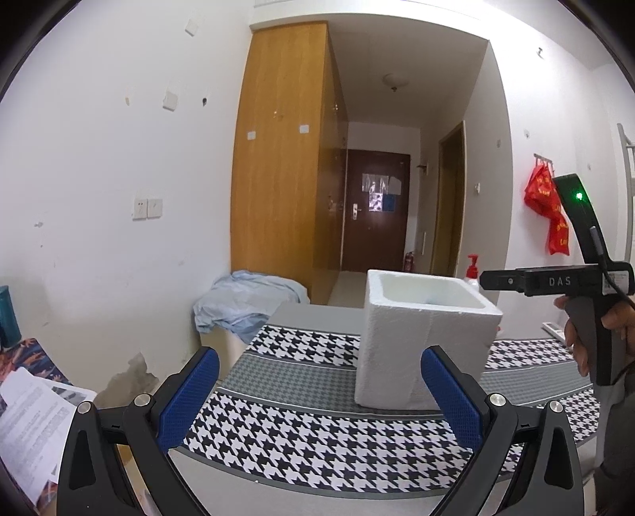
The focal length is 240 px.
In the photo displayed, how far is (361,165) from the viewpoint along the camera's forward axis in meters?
3.645

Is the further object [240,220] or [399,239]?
[399,239]

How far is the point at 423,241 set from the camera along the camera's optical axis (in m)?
3.266

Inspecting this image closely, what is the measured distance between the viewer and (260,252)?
159.7 centimetres

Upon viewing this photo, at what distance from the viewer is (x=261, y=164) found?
1440 millimetres

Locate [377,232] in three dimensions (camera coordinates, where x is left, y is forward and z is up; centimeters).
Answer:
(-94.7, 387.4, 72.0)

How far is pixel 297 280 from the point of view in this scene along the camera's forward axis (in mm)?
1606

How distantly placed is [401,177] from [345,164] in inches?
37.76

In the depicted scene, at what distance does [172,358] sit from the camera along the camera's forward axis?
1.056 meters

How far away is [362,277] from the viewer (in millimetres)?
3751

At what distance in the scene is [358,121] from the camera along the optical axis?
11.228ft

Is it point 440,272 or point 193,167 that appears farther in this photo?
point 440,272

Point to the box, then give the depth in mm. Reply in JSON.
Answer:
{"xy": [421, 341], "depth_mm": 264}

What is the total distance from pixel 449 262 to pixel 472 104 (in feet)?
5.783

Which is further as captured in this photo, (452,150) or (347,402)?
(452,150)

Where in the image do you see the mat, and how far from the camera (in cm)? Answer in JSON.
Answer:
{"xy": [301, 421], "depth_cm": 28.3}

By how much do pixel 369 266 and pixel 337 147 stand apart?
7.120 feet

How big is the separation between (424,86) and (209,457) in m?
3.141

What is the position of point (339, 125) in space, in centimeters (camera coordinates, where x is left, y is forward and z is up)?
(-22.5, 233.4, 166.6)
